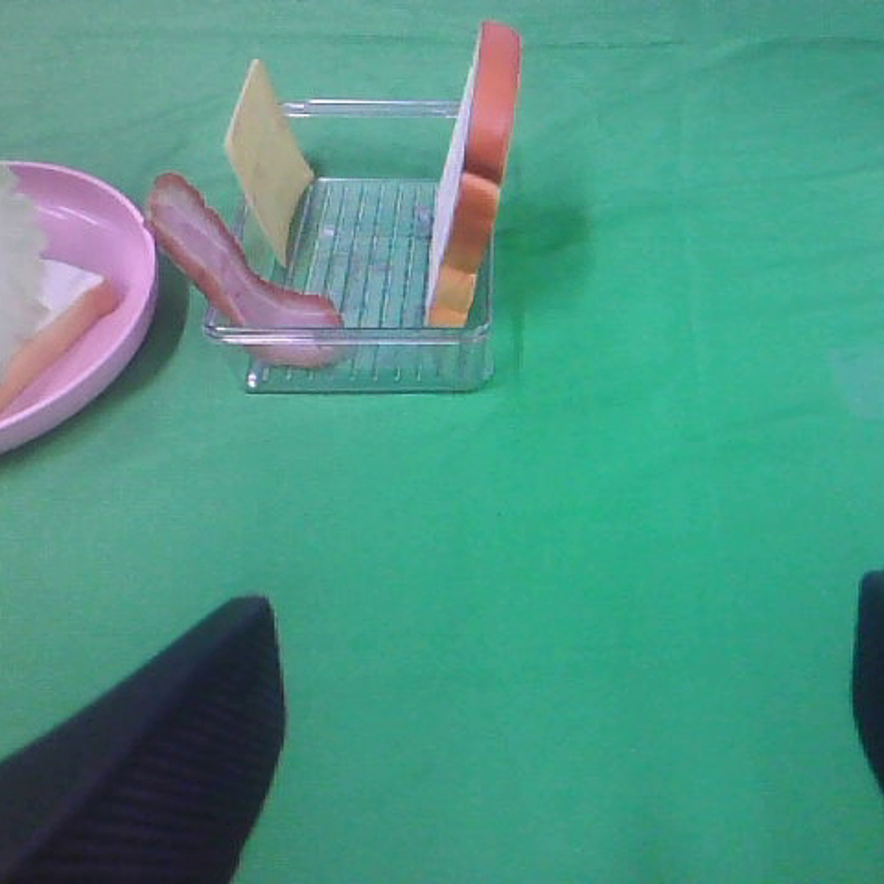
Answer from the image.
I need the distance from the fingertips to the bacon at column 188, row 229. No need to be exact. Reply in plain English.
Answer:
Around 36 centimeters to the bacon at column 188, row 229.
